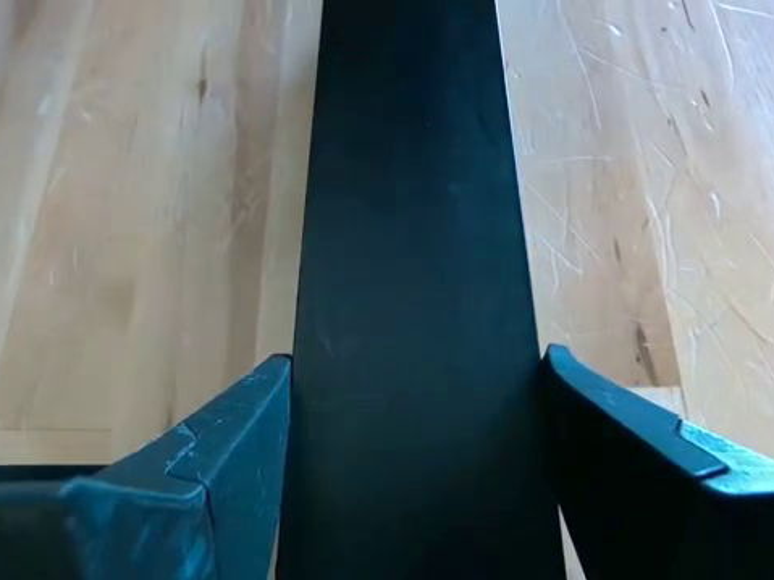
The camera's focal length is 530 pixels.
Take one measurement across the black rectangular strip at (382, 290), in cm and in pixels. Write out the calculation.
Real size ≈ 4.6 cm
Opposite edges: (299, 290), (529, 290)
Apparent size = 529 - 299 = 230 px
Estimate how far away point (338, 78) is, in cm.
13.5
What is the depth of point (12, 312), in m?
0.178
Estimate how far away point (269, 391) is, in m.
0.083
